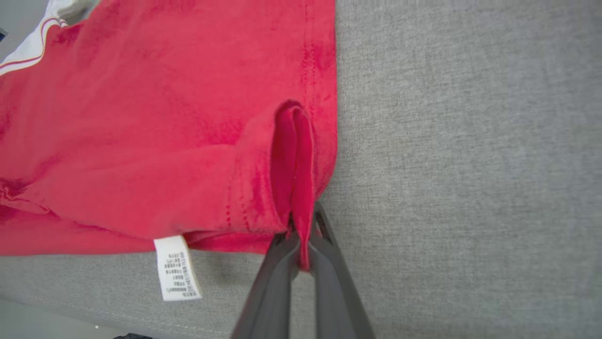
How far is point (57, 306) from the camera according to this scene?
0.543ft

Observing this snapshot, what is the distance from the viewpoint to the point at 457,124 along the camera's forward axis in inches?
3.92

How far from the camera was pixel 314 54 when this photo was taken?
12.0 centimetres

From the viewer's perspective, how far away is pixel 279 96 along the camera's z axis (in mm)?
121

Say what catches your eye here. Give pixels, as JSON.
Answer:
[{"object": "white care label", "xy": [176, 268]}]

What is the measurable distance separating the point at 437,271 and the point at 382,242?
25 millimetres

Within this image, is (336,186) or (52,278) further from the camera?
(52,278)

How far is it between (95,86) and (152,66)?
2.25 inches

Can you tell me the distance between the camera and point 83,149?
0.158 m

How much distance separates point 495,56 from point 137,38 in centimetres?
21.2

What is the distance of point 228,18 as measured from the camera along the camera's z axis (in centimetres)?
14.3

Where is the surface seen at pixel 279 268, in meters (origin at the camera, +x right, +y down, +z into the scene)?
(-0.006, 0.029, 0.068)

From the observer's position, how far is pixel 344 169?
0.113m

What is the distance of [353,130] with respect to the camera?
0.371 feet

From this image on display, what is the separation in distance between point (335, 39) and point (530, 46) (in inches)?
3.43

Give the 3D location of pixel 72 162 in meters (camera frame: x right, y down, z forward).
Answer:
(-0.161, -0.005, 0.159)

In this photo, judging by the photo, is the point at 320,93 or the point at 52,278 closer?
the point at 320,93

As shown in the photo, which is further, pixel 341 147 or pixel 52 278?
pixel 52 278
